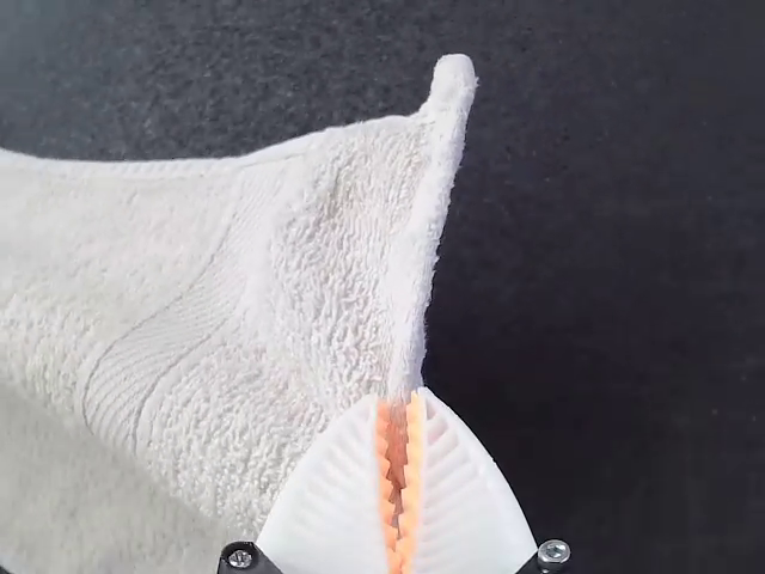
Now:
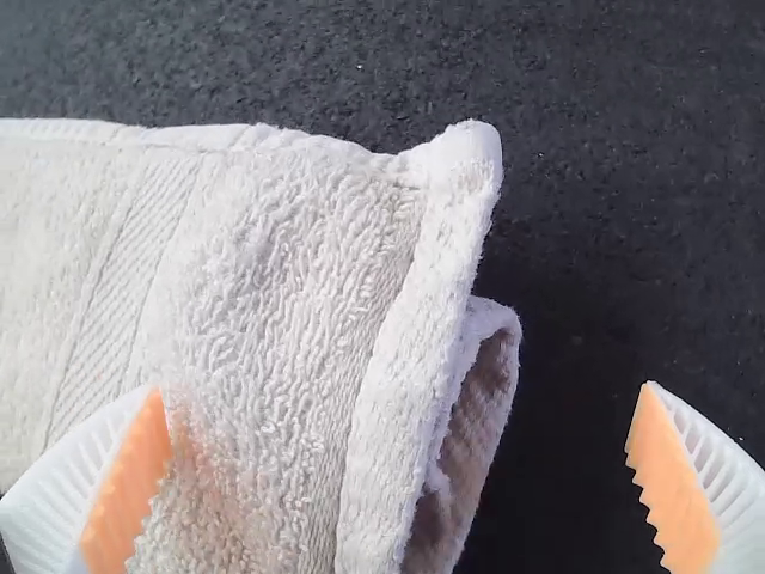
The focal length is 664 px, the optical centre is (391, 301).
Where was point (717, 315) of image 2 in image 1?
out of view
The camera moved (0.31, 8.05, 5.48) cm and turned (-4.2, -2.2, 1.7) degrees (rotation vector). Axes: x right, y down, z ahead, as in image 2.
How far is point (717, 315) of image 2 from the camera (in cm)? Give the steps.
Match in image 1: out of view, so can't triangulate
Depth by eye ≈ 11.9 cm
